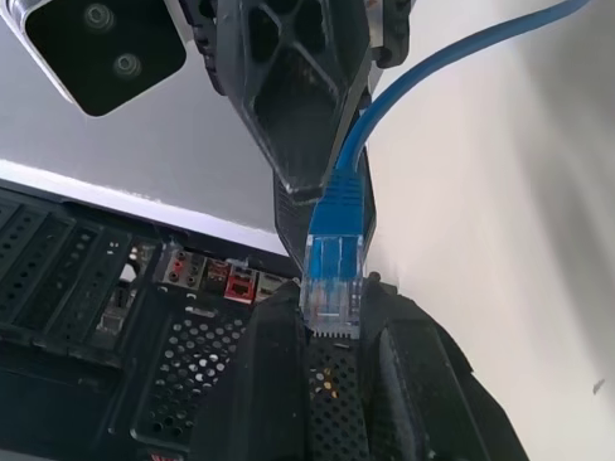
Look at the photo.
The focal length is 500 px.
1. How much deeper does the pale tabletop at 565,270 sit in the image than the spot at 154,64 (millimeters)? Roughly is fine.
About 51 millimetres
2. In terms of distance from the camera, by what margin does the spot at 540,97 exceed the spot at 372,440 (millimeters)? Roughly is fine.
About 189 millimetres
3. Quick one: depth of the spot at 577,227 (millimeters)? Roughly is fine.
About 213 millimetres
